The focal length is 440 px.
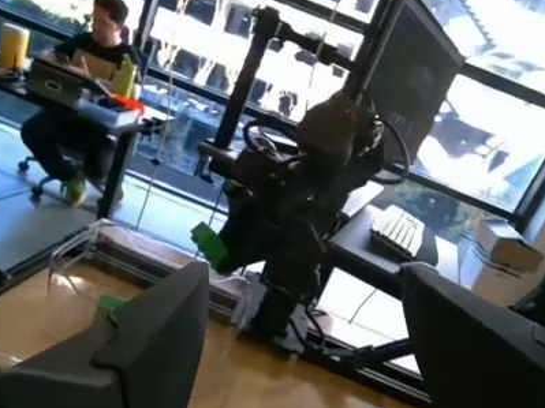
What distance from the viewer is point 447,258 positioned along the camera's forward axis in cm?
131.9

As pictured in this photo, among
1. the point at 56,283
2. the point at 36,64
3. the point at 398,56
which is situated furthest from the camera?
the point at 36,64

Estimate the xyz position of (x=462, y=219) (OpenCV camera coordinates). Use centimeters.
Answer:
(150.0, 11.9, 350.0)

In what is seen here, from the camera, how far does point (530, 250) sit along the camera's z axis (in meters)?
3.06

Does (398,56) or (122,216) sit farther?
(122,216)

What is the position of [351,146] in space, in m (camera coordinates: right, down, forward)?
(0.097, -0.071, 0.547)

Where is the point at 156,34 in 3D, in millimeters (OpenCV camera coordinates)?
(-879, -1281, 3329)

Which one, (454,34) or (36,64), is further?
(454,34)

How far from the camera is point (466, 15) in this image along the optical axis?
3.13 metres

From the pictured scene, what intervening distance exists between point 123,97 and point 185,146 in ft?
4.25

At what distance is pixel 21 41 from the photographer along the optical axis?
6.871ft

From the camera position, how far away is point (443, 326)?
8.4 cm

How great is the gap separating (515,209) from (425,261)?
8.865 ft

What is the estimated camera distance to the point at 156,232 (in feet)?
8.76

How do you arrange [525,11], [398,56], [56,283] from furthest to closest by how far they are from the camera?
1. [525,11]
2. [398,56]
3. [56,283]

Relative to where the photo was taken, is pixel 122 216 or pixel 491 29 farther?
pixel 491 29

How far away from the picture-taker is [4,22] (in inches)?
132.60

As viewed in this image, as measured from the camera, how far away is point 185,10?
128.76 inches

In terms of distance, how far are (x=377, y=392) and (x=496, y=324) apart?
2.353ft

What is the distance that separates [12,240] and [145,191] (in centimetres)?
108.4

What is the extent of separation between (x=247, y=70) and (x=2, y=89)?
1.31 m

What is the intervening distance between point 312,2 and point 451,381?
3435 millimetres

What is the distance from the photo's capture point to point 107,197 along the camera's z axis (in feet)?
7.89
